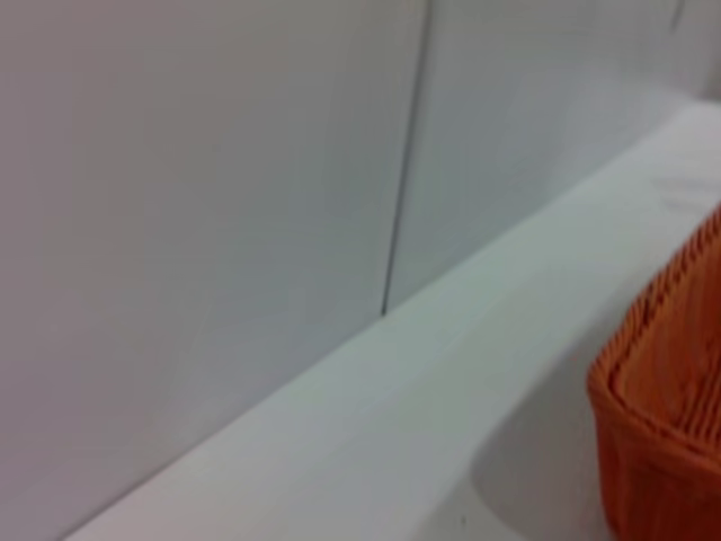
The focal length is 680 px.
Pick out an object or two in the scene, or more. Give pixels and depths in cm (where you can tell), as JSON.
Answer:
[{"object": "basket", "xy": [665, 417]}, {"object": "wall", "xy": [203, 225], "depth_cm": 30.1}]

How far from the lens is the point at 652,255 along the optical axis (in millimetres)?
549

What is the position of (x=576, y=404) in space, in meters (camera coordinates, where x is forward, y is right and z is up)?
(0.407, 0.131, -0.077)

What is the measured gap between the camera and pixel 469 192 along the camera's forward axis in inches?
18.84

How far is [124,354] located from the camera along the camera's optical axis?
0.298 metres

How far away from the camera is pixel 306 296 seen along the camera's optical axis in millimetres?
383

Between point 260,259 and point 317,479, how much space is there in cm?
11.5

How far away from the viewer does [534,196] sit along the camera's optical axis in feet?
1.875

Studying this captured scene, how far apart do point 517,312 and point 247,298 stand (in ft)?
0.698

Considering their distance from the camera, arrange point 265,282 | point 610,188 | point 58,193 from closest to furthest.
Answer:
point 58,193, point 265,282, point 610,188

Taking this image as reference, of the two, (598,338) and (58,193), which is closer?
(58,193)

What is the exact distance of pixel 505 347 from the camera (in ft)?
1.456

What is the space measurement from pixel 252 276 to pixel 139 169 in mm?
92

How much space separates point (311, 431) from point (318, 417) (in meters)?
0.010

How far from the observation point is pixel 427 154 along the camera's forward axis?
1.364 ft

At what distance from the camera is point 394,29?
34.7 cm

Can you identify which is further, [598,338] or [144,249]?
[598,338]

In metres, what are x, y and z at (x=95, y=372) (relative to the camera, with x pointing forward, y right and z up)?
(0.289, -0.108, -0.041)
